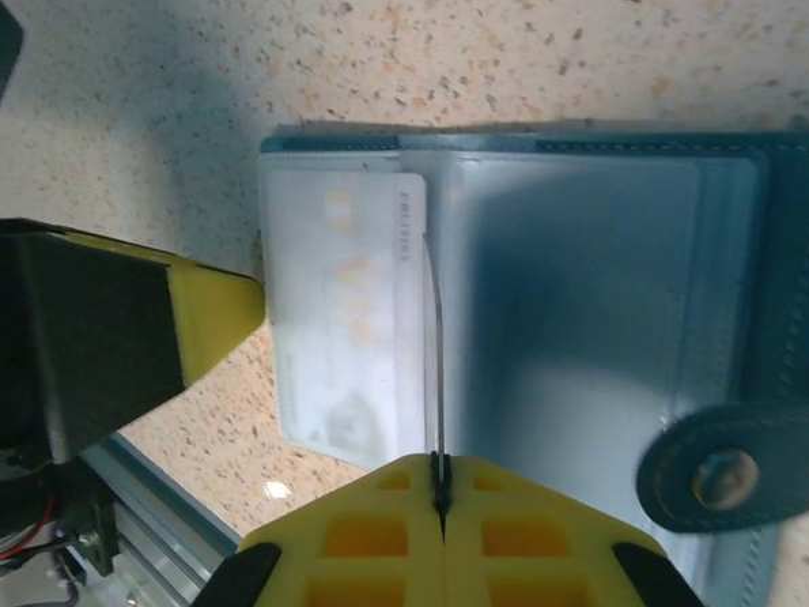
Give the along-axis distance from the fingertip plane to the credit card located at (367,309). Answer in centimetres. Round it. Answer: 7 centimetres
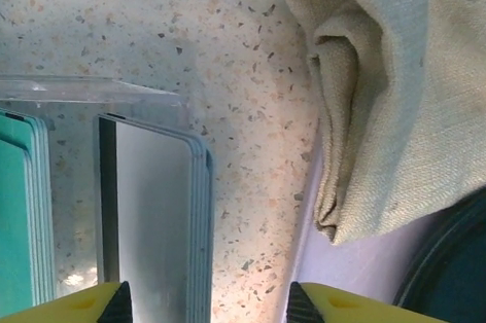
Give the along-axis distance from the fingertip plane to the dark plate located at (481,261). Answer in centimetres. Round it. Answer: 6 centimetres
